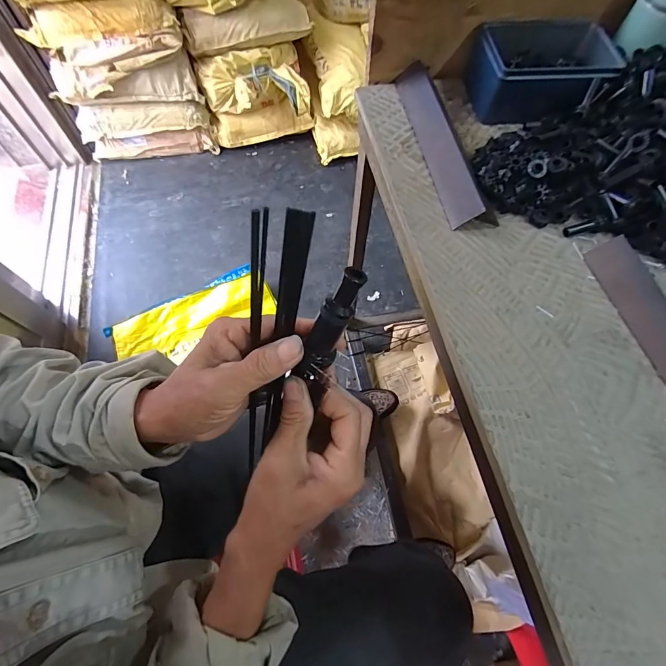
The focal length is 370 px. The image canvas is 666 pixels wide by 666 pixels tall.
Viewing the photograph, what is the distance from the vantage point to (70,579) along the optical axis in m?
0.218

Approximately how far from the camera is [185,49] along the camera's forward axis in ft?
4.314

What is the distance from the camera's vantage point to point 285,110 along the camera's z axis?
1.519 meters

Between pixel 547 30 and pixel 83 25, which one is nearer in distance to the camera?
pixel 547 30

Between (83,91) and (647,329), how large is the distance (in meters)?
1.689

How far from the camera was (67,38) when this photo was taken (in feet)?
3.982

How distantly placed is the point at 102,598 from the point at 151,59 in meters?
1.541

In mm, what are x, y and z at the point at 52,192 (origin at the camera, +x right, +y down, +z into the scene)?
(-1172, -585, 1538)

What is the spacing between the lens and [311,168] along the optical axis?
155.8 centimetres

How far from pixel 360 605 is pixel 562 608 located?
0.230m

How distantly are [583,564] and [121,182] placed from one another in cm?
184.4

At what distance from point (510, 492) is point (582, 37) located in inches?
21.63

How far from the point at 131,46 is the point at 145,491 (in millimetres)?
1445

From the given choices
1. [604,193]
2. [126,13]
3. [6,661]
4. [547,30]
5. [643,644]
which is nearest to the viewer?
[6,661]

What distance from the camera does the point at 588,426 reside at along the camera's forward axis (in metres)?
0.296

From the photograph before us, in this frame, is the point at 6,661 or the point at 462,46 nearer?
the point at 6,661

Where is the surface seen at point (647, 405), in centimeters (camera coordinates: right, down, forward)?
(25.9, 6.0, 30.5)

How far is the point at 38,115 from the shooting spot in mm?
1464

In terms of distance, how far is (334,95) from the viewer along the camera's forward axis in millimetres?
1376

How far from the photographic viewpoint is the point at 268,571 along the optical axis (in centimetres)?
22.3

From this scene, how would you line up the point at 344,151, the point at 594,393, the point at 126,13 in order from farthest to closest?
the point at 344,151 > the point at 126,13 > the point at 594,393

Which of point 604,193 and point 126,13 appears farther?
point 126,13

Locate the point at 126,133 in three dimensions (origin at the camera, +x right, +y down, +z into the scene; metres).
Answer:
(-0.806, -0.780, 1.444)
